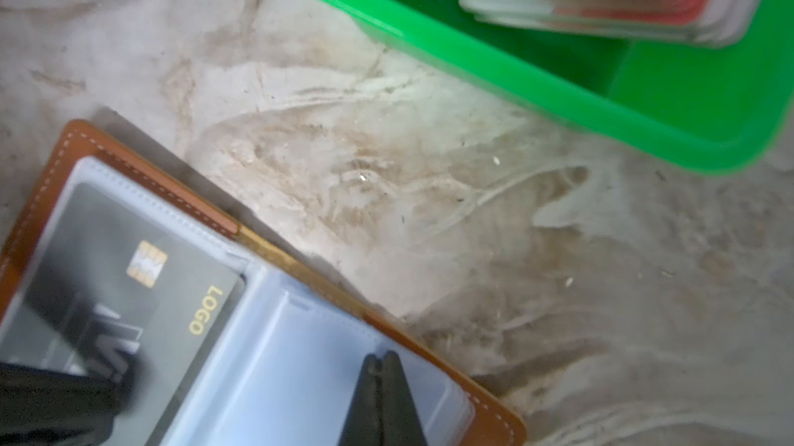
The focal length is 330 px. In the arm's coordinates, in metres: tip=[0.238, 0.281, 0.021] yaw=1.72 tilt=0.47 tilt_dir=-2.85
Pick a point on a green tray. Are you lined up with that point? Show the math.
Green tray: pixel (695, 104)
Where the gripper would land: (386, 358)
Offset right in the image ≈ 0.064 m
Offset up in the image ≈ 0.065 m
Image right, in the arm's axes = (cos(yaw), sin(yaw)) = (cos(1.72), sin(1.72)) = (-0.149, 0.989)
Image up, in the arm's axes = (-sin(yaw), cos(yaw)) = (-0.989, -0.149)
Move = offset right × image right + offset up × image up = 0.064 × (-0.149, 0.989) + 0.065 × (-0.989, -0.149) = (-0.074, 0.054) m
Goal = tip + move = (0.238, 0.281) + (-0.074, 0.054) = (0.164, 0.335) m
Length of the move = √((-0.074)² + 0.054²) = 0.092 m
Lined up (within 0.02 m)? 0.092 ≥ 0.02, so no
